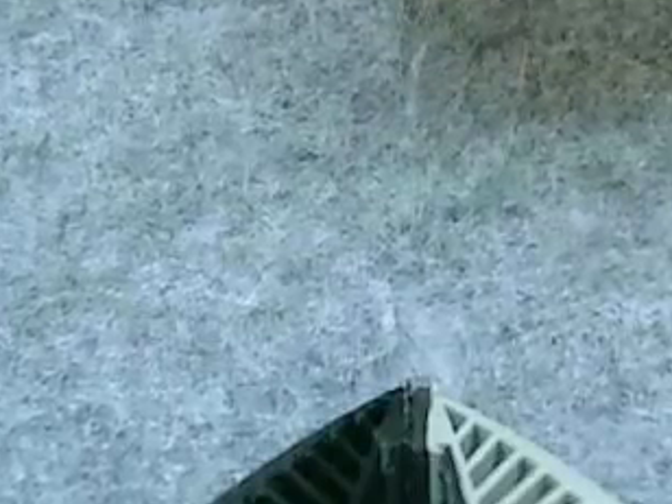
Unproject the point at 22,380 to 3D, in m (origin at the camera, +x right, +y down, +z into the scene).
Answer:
(-0.044, 0.019, 0.148)

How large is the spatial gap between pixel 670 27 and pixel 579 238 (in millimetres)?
33

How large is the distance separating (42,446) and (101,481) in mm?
10

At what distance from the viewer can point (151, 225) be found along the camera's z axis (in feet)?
0.485

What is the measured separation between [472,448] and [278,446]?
0.034m

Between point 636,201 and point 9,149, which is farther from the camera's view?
point 9,149

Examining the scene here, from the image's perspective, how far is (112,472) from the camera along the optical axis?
0.144 m

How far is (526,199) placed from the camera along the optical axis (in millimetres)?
136

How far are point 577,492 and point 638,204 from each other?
0.158 feet

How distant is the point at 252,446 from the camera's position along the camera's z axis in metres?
0.140

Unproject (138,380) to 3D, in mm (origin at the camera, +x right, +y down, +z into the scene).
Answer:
(-28, 18, 145)

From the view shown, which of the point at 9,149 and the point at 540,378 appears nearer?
the point at 540,378

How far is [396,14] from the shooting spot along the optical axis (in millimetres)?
145

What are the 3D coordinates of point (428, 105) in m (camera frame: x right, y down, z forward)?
(0.013, -0.021, 0.142)

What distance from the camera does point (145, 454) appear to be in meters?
0.143

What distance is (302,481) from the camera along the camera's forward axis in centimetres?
10.8

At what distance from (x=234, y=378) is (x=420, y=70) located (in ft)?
0.169

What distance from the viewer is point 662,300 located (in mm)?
130

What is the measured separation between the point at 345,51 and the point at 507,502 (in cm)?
7.3

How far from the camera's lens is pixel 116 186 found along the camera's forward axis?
150mm
